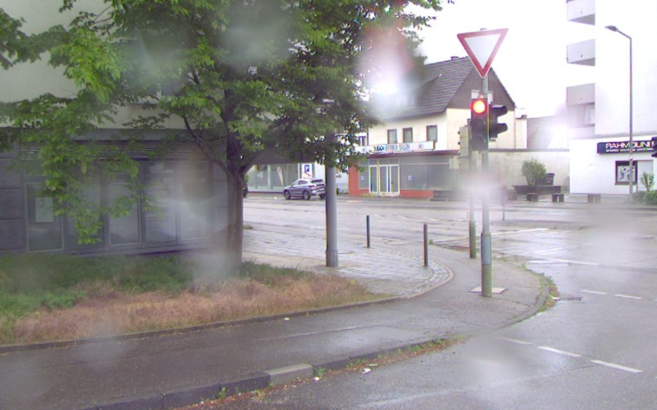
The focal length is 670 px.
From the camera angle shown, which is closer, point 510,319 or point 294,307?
point 294,307

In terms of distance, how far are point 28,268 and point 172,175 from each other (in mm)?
4756

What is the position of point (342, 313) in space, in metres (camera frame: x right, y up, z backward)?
(0.17, -1.31, -8.38)

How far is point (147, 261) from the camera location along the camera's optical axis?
32.5ft

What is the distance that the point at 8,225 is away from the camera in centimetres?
1107

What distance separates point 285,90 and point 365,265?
19.6 feet

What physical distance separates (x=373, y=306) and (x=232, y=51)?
372 centimetres

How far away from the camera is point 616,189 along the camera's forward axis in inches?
1589

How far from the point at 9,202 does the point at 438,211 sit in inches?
975

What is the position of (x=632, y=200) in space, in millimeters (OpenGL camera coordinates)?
(14666, 221, -33083)

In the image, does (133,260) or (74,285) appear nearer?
(74,285)

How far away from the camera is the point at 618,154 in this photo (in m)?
40.2

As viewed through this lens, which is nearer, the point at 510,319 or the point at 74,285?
the point at 74,285

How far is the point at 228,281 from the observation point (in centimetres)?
848

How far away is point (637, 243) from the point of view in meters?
19.0

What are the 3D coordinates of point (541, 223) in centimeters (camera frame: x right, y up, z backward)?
(810, -66, -2592)

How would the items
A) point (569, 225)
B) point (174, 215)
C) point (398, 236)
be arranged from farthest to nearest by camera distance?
point (569, 225)
point (398, 236)
point (174, 215)

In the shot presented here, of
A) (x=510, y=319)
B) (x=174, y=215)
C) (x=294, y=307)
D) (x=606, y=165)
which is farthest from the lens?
(x=606, y=165)

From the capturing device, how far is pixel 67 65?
6.38 meters

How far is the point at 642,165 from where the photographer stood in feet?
129

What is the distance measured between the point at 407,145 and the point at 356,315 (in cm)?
4345

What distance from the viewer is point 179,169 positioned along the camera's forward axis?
13.0 m

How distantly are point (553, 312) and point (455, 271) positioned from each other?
3953mm
